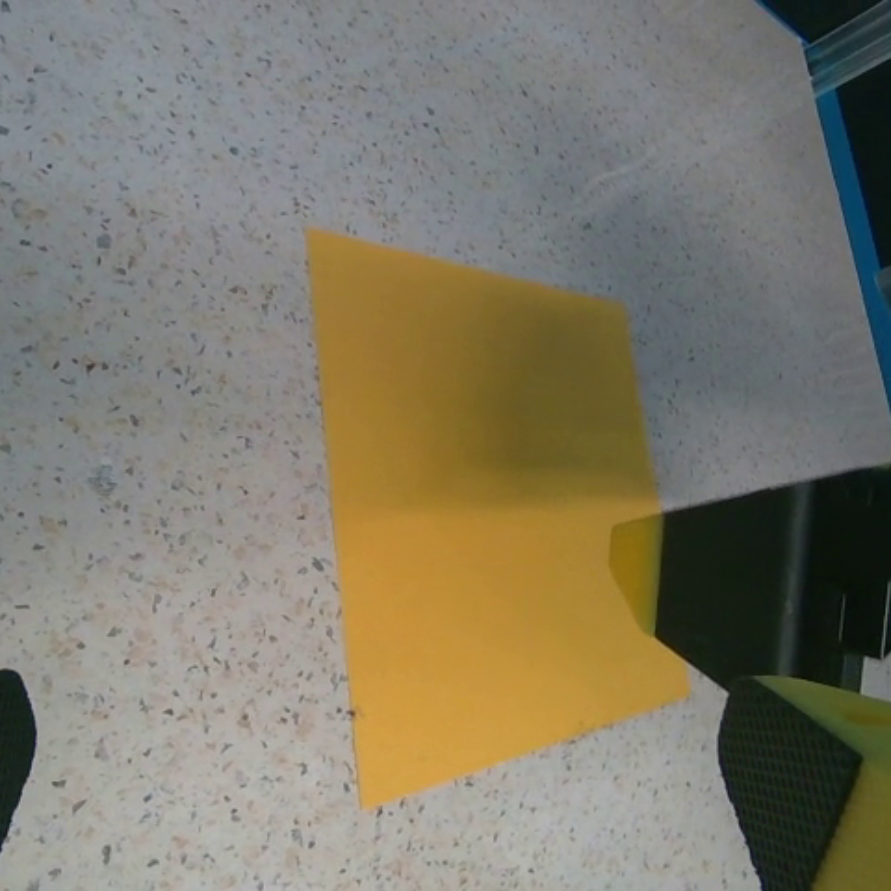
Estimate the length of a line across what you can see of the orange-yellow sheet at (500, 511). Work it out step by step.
Real span ≈ 19.5 cm
Edges: (478, 272), (524, 753)
Span in the image = √((524 − 478)² + (753 − 272)²) = 483 px
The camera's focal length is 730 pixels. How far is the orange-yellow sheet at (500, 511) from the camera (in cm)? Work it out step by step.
Distance from the camera = focal length × real span / span in the image = 730 × 19.5 / 483 = 29.5 cm
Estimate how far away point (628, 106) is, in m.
0.431
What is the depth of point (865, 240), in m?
0.671
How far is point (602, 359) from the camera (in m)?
0.356
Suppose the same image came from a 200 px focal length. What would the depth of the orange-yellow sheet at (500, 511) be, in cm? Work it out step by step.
Distance from the camera = focal length × real span / span in the image = 200 × 19.5 / 483 = 8.1 cm
